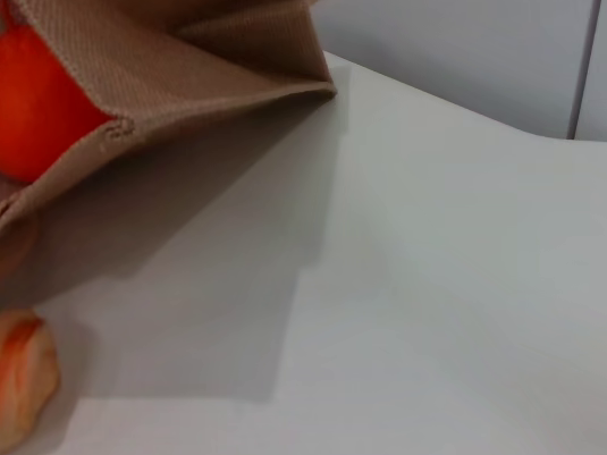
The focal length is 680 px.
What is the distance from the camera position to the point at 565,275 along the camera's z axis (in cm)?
27.8

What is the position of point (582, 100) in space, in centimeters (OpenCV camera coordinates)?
(13.7, -6.3, 33.9)

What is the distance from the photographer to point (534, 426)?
240 mm

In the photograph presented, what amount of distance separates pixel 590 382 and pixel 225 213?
0.173 meters

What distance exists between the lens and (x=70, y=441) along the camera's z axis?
0.259 metres

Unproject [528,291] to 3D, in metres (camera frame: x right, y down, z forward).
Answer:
(0.090, 0.025, 0.276)

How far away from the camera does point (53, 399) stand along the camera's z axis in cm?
27.1

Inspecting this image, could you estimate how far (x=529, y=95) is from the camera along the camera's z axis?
36.0cm

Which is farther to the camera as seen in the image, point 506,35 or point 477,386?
point 506,35

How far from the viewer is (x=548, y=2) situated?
0.324 m

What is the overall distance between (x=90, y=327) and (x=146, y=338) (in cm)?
2.7

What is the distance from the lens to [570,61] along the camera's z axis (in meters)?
0.333

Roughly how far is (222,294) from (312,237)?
4.8 cm

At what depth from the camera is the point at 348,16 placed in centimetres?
42.6

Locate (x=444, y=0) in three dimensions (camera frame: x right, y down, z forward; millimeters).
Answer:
(75, -121, 367)

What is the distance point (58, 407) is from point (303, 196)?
0.140 m

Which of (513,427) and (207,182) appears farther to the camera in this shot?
(207,182)

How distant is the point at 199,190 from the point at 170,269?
4.9 centimetres

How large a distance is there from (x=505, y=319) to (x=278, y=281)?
0.095m

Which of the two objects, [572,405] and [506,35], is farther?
[506,35]

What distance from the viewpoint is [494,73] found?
1.206 feet
